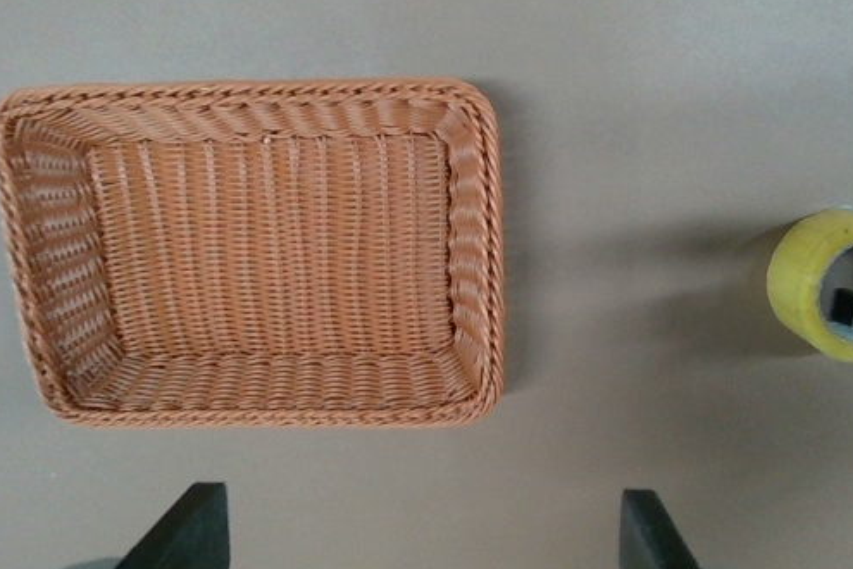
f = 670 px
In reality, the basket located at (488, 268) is 24.4 centimeters wide.
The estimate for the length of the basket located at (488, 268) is 34.6 centimeters.
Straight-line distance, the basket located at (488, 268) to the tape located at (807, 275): 22.9 centimeters.
